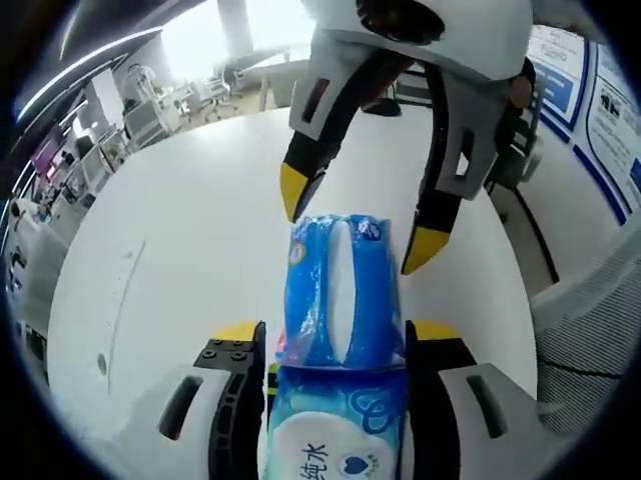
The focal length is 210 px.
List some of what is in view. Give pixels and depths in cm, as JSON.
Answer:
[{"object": "round white table", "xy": [170, 260], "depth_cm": 23.6}]

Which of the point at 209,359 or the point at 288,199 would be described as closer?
the point at 209,359

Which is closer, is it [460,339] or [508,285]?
[460,339]

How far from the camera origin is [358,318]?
0.127m

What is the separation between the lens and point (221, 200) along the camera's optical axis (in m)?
0.295

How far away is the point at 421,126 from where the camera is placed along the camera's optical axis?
1.290 feet

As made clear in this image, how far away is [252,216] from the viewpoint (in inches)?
10.58

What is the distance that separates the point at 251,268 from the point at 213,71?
158.50 inches

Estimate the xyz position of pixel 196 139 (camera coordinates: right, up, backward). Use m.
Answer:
(-0.375, 0.262, -0.472)

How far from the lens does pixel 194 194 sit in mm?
315

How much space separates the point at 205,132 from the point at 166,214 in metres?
0.331

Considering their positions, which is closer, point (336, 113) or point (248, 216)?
point (336, 113)

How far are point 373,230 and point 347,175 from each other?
0.156 metres

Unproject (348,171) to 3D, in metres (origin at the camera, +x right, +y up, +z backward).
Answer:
(0.027, 0.090, -0.307)

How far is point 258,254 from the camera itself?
233 mm

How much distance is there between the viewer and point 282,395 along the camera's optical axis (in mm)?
105

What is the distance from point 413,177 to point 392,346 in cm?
24.4

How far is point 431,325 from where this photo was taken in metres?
0.093
